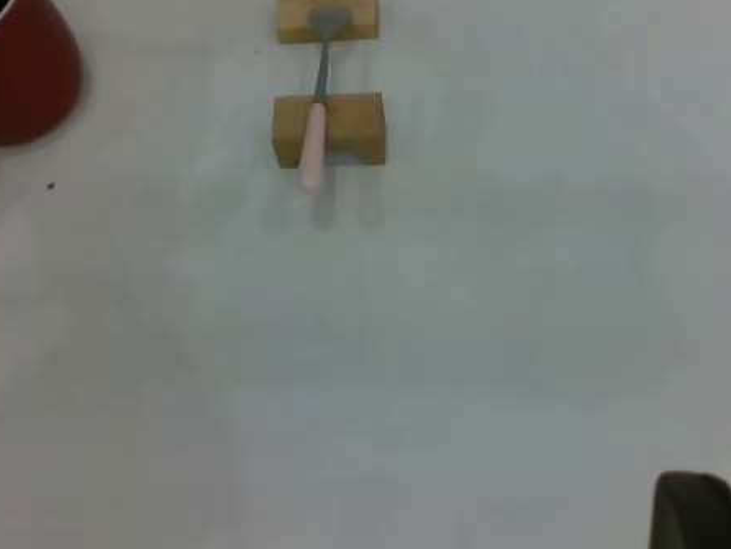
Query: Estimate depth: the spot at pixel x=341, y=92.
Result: 611 mm
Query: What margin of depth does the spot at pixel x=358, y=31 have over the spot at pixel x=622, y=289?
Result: 95 mm
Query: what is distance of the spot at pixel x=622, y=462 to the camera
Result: 487 mm
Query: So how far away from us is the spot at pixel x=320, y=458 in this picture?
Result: 500 mm
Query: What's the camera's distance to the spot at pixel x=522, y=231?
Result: 554 mm
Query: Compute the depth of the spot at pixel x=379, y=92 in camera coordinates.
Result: 575 mm
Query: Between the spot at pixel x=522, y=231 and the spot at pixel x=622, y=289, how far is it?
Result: 63 mm
